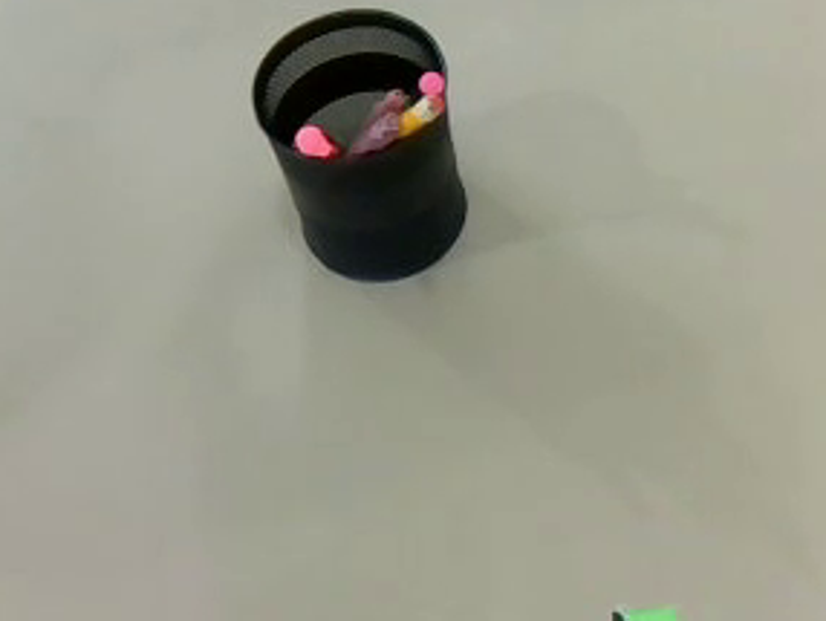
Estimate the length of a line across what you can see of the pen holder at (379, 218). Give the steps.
Real size ~ 12.4 cm
Edge pixels: (338, 13), (380, 278)
Apparent size = sqrt((380 - 338)**2 + (278 - 13)**2) = 268 px
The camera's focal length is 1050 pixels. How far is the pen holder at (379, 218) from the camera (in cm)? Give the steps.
Distance from the camera = focal length * real size / apparent size = 1050 * 12.4 / 268 = 48.6 cm
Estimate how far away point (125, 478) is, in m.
0.485
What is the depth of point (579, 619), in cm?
41.4
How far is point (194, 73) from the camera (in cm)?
57.8
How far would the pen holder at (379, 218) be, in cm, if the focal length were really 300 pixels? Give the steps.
Distance from the camera = focal length * real size / apparent size = 300 * 12.4 / 268 = 13.9 cm
